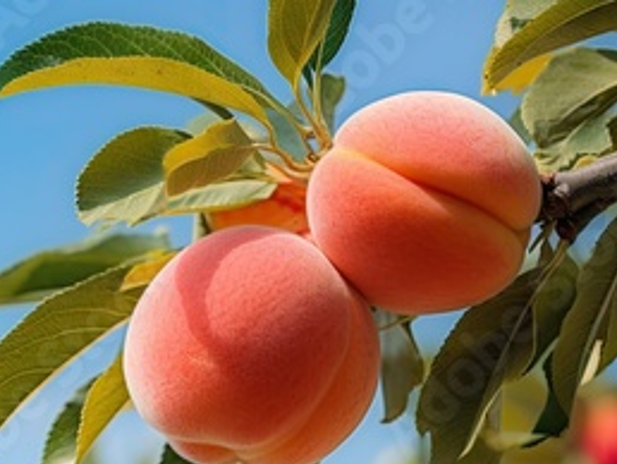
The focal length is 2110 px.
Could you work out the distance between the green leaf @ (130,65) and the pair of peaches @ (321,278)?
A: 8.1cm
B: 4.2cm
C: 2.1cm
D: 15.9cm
A
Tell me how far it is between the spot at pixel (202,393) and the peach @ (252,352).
1.8cm.
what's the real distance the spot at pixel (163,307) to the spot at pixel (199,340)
1.6cm.
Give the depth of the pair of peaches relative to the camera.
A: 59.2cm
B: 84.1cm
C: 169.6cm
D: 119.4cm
A
